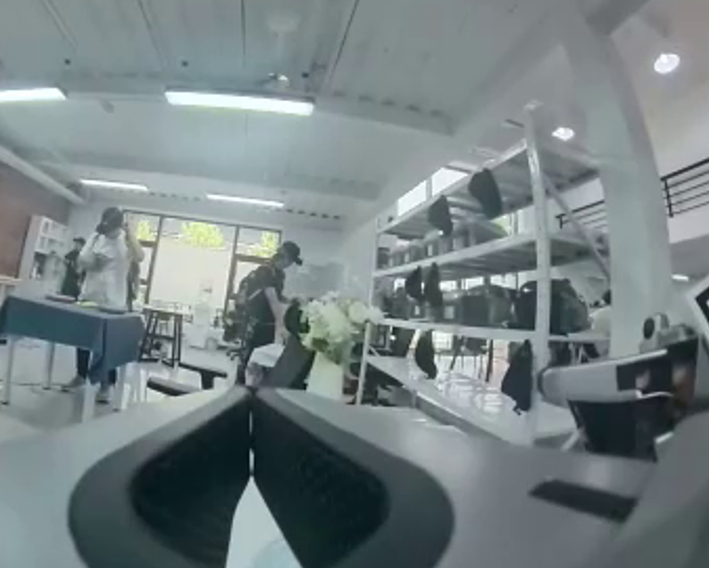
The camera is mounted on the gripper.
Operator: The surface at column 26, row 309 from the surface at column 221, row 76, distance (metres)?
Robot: around 2.428 m
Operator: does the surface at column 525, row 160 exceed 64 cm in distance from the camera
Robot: yes
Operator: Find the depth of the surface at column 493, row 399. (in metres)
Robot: around 1.930 m
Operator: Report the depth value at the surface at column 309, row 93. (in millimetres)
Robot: around 2529 mm
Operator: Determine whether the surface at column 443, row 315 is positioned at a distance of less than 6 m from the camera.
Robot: yes
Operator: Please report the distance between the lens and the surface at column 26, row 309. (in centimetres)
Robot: around 130.6 cm
